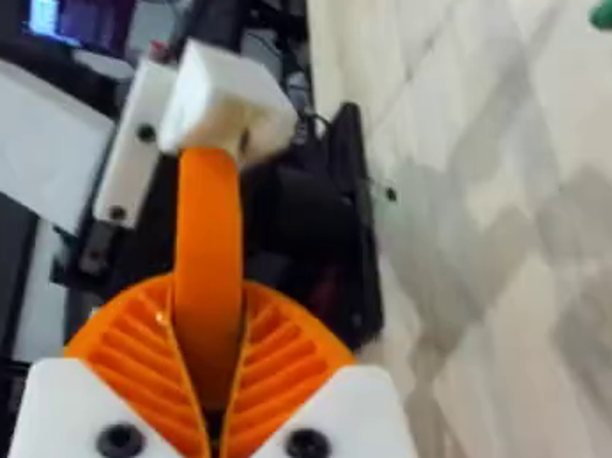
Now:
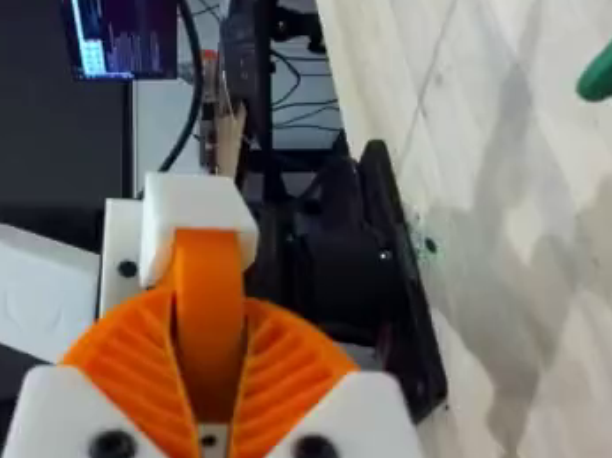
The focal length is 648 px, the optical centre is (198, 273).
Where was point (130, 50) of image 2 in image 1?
[83, 17]
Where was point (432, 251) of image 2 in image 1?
[392, 202]
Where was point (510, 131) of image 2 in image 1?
[496, 87]
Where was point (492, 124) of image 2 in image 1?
[479, 82]
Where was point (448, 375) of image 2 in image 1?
[384, 312]
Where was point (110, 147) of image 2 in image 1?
hidden
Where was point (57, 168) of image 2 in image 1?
out of view
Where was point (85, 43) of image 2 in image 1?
out of view
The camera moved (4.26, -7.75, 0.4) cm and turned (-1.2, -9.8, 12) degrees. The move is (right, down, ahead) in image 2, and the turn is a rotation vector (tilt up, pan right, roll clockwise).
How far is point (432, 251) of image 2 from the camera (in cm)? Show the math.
Match in image 1: (392, 202)
Lens distortion: small
Without the rotation = (392, 202) rotated by (1.2, 9.8, -12) degrees = (498, 129)
Shift in y = 129 - 251 = -122 px
Pixels from centre = 129 - 273 = -144 px
Depth = (focal length × move down - pixels from centre × move ahead) / shift = (648 × (-7.75) - (-144) × 0.4) / (-122) = (-5022 - (-57.6)) / (-122) = -4964.4 / (-122) = 40.7 cm
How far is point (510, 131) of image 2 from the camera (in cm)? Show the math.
Match in image 1: (496, 87)
Lens distortion: small
Without the rotation = (496, 87) rotated by (1.2, 9.8, -12) degrees = (592, -23)
Shift in y = -23 - 131 = -154 px
Pixels from centre = -23 - 273 = -296 px
Depth = (focal length × move down - pixels from centre × move ahead) / shift = (648 × (-7.75) - (-296) × 0.4) / (-154) = (-5022 - (-118.4)) / (-154) = -4903.6 / (-154) = 31.8 cm
